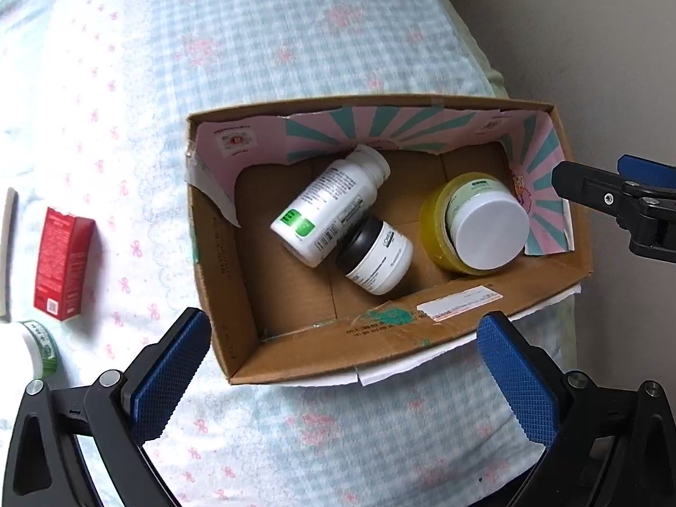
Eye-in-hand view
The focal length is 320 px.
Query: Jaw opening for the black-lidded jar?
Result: 0.054 m
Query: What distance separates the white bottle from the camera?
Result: 0.240 m
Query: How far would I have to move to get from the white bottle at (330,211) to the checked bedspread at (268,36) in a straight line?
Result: 0.217 m
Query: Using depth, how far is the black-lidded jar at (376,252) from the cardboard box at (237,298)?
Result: 0.111 m
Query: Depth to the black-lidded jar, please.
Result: 0.240 m
